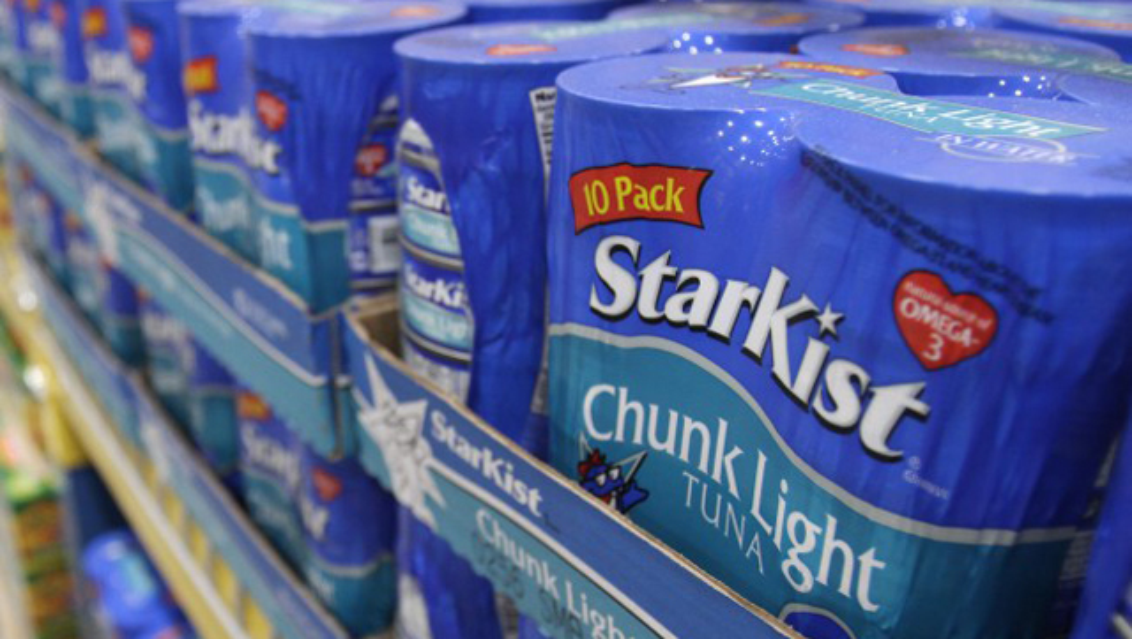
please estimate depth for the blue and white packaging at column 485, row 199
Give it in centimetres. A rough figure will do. 52cm
